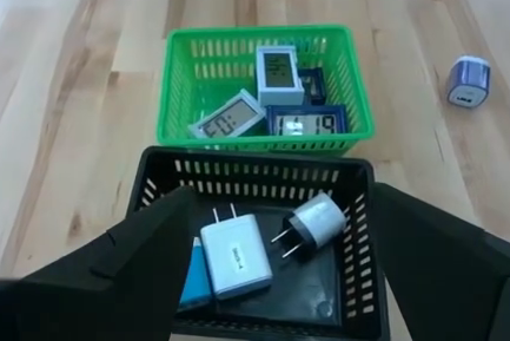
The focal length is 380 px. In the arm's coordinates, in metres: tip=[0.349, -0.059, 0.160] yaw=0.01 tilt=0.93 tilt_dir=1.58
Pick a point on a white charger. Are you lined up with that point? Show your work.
White charger: at (230, 236)
Where the gripper would land if it went straight down: (267, 302)
Error right in the picture ≈ -0.024 m
Error up in the picture ≈ 0.036 m
Picture right, in the arm's axes = (cos(yaw), sin(yaw)) = (cos(0.01), sin(0.01)) = (1.000, 0.010)
Picture up, in the arm's axes = (-sin(yaw), cos(yaw)) = (-0.010, 1.000)
Move = error right * picture right + error up * picture up = -0.024 * (1.000, 0.010) + 0.036 * (-0.010, 1.000) = (-0.024, 0.036) m
Target = tip + move = (0.349, -0.059) + (-0.024, 0.036) = (0.325, -0.023) m
Length of the move = sqrt((-0.024)^2 + 0.036^2) = 0.043 m
Lined up (within 0.02 m)? 0.043 >= 0.02, so no
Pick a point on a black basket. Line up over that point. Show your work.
Black basket: at (322, 303)
Where the gripper would land if it went straight down: (267, 302)
Error right in the picture ≈ 0.037 m
Error up in the picture ≈ -0.001 m
Picture right, in the arm's axes = (cos(yaw), sin(yaw)) = (cos(0.01), sin(0.01)) = (1.000, 0.010)
Picture up, in the arm's axes = (-sin(yaw), cos(yaw)) = (-0.010, 1.000)
Move = error right * picture right + error up * picture up = 0.037 * (1.000, 0.010) + (-0.001) * (-0.010, 1.000) = (0.037, -0.001) m
Target = tip + move = (0.349, -0.059) + (0.037, -0.001) = (0.386, -0.060) m
Length of the move = sqrt(0.037^2 + (-0.001)^2) = 0.037 m
Lined up to begin with (within 0.02 m)? 0.037 >= 0.02, so no
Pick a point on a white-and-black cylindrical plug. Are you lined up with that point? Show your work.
White-and-black cylindrical plug: at (316, 222)
Where the gripper would land if it went straight down: (267, 302)
Error right in the picture ≈ 0.033 m
Error up in the picture ≈ 0.045 m
Picture right, in the arm's axes = (cos(yaw), sin(yaw)) = (cos(0.01), sin(0.01)) = (1.000, 0.010)
Picture up, in the arm's axes = (-sin(yaw), cos(yaw)) = (-0.010, 1.000)
Move = error right * picture right + error up * picture up = 0.033 * (1.000, 0.010) + 0.045 * (-0.010, 1.000) = (0.033, 0.045) m
Target = tip + move = (0.349, -0.059) + (0.033, 0.045) = (0.382, -0.014) m
Length of the move = sqrt(0.033^2 + 0.045^2) = 0.056 m
Lined up (within 0.02 m)? 0.056 >= 0.02, so no
